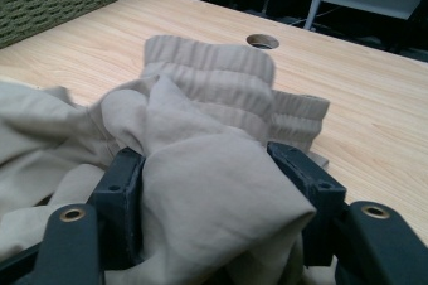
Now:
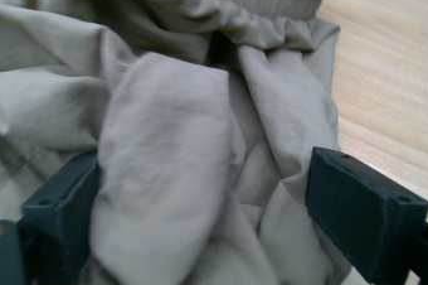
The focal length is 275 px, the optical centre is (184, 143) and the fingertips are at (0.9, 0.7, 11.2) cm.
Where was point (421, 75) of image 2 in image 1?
[375, 195]
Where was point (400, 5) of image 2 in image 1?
[357, 135]
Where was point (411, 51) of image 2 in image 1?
[367, 175]
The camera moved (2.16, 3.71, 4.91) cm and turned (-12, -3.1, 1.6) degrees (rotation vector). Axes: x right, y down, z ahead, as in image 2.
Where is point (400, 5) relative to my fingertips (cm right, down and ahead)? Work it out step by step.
In image 1: (357, 135)
Lens distortion: small
Without the rotation = (357, 135) rotated by (12, 3.1, -1.6) degrees = (383, 69)
Parallax in y = 69 − 5 = 64 px
Pixels from centre = 69 − 143 = -74 px
Depth = (focal length × move down − pixels from centre × move ahead) / parallax = (275 × 3.71 − (-74) × 4.91) / 64 = (1020.25 − (-363.34)) / 64 = 1383.59 / 64 = 21.6 cm
Right of the camera ≈ 17.2 cm
Down from the camera ≈ -10.9 cm
From the fingertips = (right, down, depth) − fingertips = (17.2, -10.9, 21.6) − (0.9, 0.7, 11.2) = (16.3, -11.6, 10.4) cm
Between the fingers? no
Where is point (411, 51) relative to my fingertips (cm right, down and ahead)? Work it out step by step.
In image 1: (367, 175)
Lens distortion: small
Without the rotation = (367, 175) rotated by (12, 3.1, -1.6) degrees = (389, 112)
Parallax in y = 112 − 51 = 61 px
Pixels from centre = 112 − 143 = -31 px
Depth = (focal length × move down − pixels from centre × move ahead) / parallax = (275 × 3.71 − (-31) × 4.91) / 61 = (1020.25 − (-152.21)) / 61 = 1172.46 / 61 = 19.2 cm
Right of the camera ≈ 16.0 cm
Down from the camera ≈ -6.5 cm
From the fingertips = (right, down, depth) − fingertips = (16.0, -6.5, 19.2) − (0.9, 0.7, 11.2) = (15.1, -7.2, 8.0) cm
Between the fingers? no
